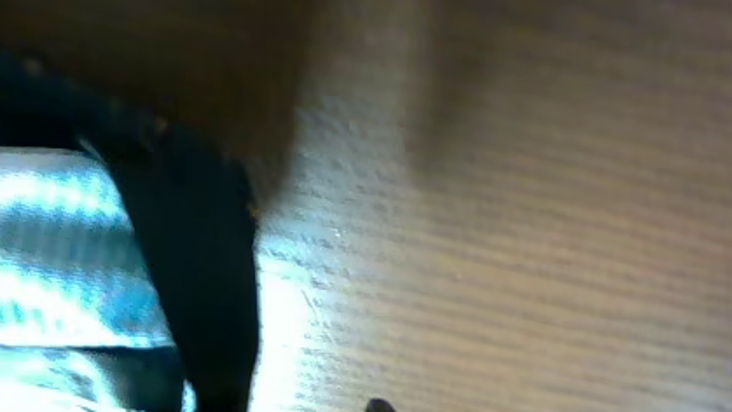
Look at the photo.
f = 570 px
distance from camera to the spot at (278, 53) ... 109 mm
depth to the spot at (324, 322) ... 139 mm
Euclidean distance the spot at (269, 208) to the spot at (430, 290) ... 43 mm
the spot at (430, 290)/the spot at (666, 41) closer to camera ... the spot at (666, 41)
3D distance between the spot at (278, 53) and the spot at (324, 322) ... 65 mm
